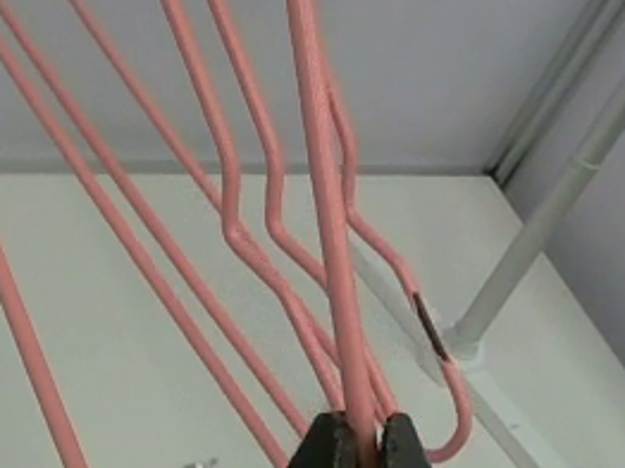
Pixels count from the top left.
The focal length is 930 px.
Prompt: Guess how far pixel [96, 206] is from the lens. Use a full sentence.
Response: The distance between the lens and pixel [96, 206] is 81.3 centimeters.

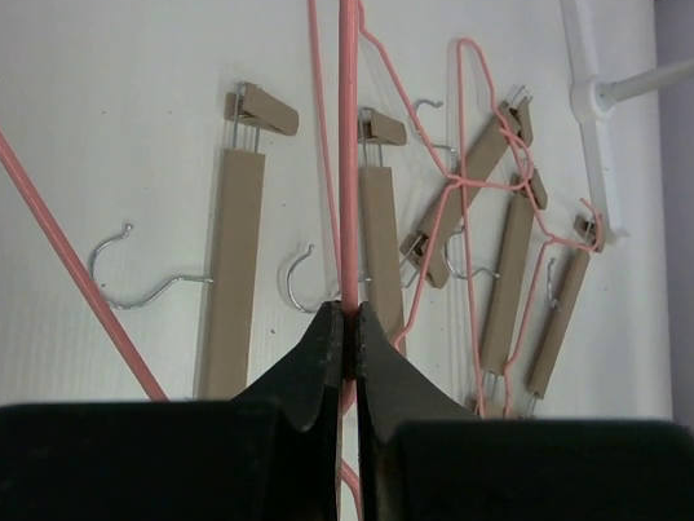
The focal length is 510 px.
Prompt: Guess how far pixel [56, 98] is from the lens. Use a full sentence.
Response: The distance between the lens and pixel [56, 98] is 30.2 centimeters.

